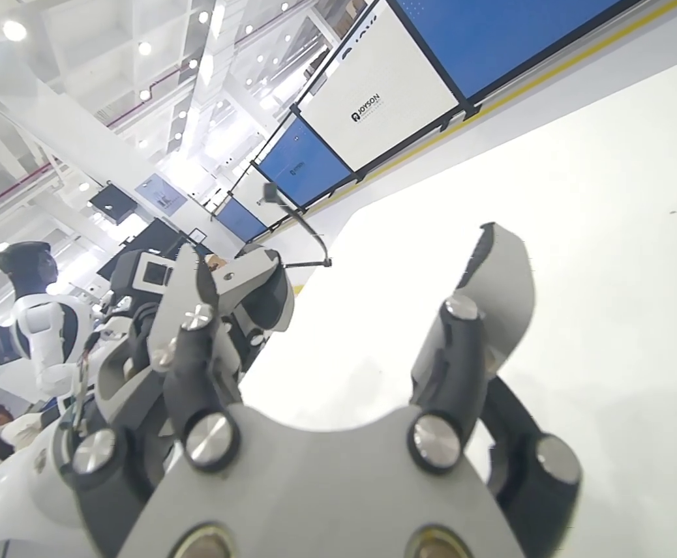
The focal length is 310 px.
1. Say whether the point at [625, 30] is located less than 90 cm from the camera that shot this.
Nope
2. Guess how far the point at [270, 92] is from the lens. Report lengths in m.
~6.44 m
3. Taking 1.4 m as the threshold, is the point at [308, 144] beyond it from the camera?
Yep
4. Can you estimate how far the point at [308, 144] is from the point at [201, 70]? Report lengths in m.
~5.19 m
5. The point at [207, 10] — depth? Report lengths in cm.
~528 cm
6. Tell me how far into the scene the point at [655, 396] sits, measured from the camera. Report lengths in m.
~0.17 m
